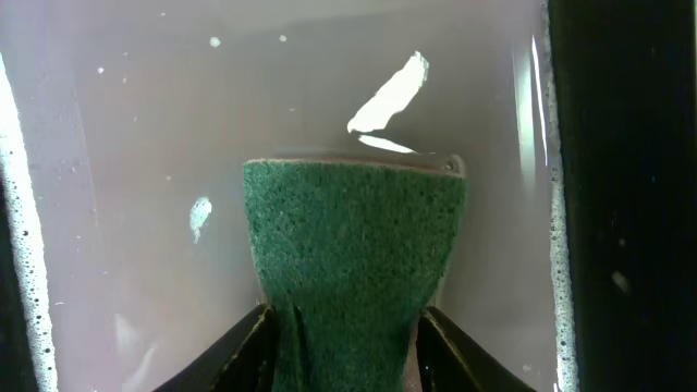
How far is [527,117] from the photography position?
10.4 cm

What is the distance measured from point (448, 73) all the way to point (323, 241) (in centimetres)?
6.2

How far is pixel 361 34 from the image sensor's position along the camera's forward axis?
0.342 feet

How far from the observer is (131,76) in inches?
4.29

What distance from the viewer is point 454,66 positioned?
0.104 m

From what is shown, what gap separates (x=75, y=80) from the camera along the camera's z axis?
11.0 cm

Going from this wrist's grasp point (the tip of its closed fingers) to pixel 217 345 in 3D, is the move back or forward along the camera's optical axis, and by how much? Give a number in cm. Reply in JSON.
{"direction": "back", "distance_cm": 2.6}

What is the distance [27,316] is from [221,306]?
0.216 ft

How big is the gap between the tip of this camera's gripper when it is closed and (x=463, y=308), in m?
0.040

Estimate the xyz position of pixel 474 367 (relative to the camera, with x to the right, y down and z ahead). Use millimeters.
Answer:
(23, 30, 62)

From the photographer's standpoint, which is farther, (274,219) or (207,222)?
(207,222)

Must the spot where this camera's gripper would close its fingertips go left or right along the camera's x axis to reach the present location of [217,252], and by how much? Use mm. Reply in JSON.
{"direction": "left", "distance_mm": 41}

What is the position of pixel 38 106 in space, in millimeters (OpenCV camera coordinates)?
(-98, -28, 111)

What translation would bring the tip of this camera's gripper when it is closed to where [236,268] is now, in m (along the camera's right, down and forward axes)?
(-0.034, -0.011, 0.018)

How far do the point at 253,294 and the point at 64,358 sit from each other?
0.228 feet

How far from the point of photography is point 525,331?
0.358ft

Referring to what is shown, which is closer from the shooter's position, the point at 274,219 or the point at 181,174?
the point at 274,219

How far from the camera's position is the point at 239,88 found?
0.107m

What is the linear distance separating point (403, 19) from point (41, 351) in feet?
0.521

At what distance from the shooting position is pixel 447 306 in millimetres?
110

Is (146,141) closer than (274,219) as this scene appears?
No

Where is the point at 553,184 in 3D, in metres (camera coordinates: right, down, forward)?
(0.063, -0.003, 0.105)

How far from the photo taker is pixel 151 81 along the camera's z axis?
10.9 cm

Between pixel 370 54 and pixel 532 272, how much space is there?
0.269ft

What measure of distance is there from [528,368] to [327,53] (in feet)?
0.378
